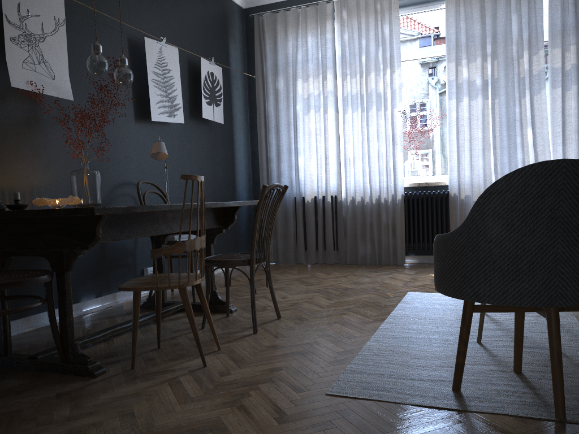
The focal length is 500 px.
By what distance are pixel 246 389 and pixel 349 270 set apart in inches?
120

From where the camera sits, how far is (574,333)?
2.48 meters

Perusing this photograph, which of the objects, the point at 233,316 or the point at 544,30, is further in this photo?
the point at 544,30

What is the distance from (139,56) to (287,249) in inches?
100

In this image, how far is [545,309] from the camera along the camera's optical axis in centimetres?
161

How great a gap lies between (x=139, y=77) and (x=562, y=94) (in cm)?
367

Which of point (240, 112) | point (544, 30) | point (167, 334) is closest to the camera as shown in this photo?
point (167, 334)

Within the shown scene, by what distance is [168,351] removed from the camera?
247cm

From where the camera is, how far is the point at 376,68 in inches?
200

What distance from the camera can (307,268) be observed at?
17.1 feet

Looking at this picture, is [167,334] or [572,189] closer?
[572,189]

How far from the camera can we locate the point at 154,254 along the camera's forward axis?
2.12 m

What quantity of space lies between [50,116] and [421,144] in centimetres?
365

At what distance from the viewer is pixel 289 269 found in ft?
16.8

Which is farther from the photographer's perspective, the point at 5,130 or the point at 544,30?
the point at 544,30

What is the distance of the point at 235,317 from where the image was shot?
3.13m

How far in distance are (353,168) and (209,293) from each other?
2.82m

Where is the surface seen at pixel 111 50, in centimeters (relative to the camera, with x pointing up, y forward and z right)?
(131, 376, -134)

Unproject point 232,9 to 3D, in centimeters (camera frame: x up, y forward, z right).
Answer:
(238, 554, -63)

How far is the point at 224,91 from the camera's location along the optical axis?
17.5 ft

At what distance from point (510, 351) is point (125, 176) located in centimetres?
294

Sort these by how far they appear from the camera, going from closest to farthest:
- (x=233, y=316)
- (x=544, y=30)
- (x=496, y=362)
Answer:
1. (x=496, y=362)
2. (x=233, y=316)
3. (x=544, y=30)

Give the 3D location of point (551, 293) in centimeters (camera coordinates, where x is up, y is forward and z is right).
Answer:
(-21, 155, 81)
